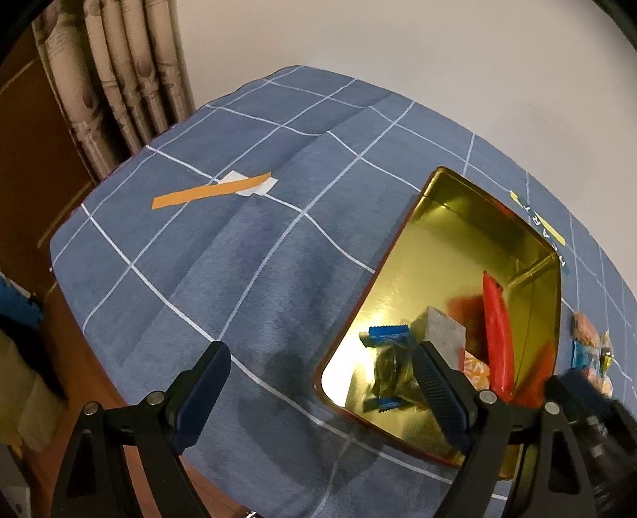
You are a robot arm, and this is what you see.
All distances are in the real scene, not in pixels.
- distance the point at (256, 432) to the point at (535, 188): 53.0 centimetres
- true distance the point at (175, 193) to the point at (396, 93): 42.4 centimetres
- the point at (535, 188) observed depth: 32.6 centimetres
- the point at (396, 93) behind the point at (175, 193) (depth): 16.0 centimetres
- the point at (366, 269) range from camera: 21.6 centimetres
- range to the point at (462, 241): 24.2 centimetres
